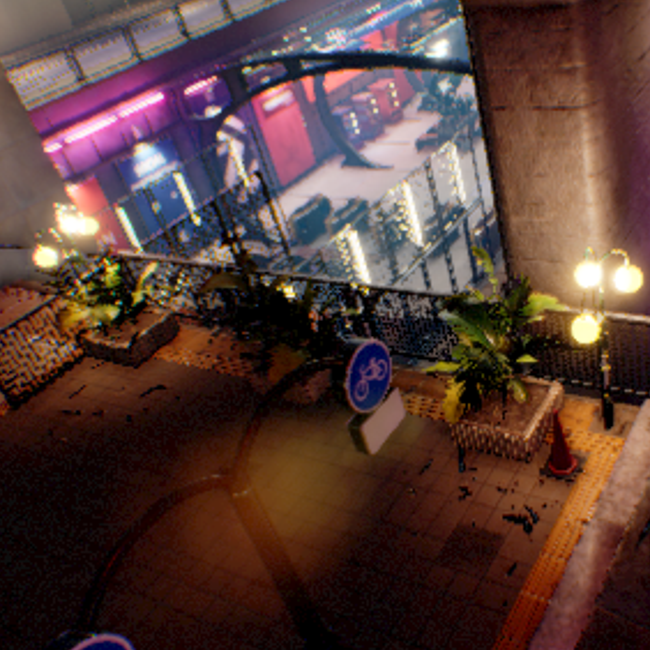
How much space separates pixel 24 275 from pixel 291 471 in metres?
10.1

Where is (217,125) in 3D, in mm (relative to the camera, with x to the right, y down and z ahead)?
(-3609, -7220, 28860)

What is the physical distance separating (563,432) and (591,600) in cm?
242

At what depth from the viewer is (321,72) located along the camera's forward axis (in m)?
24.5

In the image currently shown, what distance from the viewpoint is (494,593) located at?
6.95 meters

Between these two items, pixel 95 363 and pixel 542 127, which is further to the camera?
pixel 95 363

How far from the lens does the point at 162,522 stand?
369 inches

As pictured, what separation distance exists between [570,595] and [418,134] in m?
33.2

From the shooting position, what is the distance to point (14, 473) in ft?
36.7

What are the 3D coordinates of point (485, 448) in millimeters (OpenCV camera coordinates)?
(1911, 1469, 8458)

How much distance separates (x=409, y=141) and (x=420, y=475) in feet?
99.9

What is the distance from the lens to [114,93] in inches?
1119

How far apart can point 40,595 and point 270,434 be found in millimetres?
3143

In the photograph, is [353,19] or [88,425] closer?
[88,425]

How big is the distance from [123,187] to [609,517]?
25.0m

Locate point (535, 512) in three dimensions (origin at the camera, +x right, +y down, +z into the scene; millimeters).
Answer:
(2287, 2044, 7604)

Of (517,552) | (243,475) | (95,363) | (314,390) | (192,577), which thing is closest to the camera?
(243,475)

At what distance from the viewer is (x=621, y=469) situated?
25.0 ft

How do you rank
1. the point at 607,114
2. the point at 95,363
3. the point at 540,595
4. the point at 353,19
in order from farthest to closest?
the point at 353,19
the point at 95,363
the point at 607,114
the point at 540,595

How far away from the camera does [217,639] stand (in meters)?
7.63

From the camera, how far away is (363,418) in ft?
18.4

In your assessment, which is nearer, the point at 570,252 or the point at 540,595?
the point at 540,595

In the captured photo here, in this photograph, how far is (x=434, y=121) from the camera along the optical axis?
3858 cm
